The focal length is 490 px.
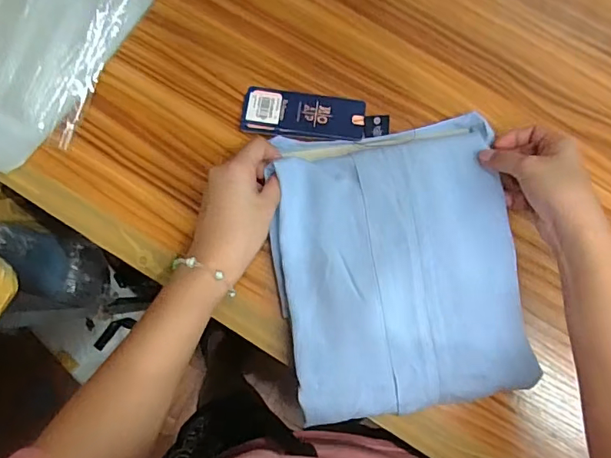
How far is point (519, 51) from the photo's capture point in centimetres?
50.9

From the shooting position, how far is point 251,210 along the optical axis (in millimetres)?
405

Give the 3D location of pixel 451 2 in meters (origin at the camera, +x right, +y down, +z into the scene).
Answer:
(0.155, -0.241, 0.519)

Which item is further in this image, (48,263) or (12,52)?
(48,263)

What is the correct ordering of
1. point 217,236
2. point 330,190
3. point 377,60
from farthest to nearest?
point 377,60 > point 330,190 > point 217,236

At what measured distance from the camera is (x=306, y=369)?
42.2cm

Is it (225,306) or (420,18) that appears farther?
(420,18)

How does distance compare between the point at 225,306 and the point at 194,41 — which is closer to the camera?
the point at 225,306

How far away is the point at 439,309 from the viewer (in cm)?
42.3

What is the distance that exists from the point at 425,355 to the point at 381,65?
0.287 m

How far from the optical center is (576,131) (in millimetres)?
494

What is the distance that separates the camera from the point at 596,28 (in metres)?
0.517

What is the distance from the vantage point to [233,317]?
457 millimetres

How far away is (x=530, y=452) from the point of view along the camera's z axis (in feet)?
1.482

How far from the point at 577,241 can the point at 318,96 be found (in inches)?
10.64

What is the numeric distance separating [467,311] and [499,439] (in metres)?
0.138

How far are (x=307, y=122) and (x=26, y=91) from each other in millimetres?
269

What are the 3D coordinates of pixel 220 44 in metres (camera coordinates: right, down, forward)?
(-0.088, -0.191, 0.506)

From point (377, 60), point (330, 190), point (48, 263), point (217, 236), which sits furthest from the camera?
point (48, 263)

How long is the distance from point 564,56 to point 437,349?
33.4 cm

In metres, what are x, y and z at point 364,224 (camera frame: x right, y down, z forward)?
(0.053, -0.004, 0.439)

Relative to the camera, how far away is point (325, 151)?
47.3cm

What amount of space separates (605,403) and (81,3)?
1.829 ft
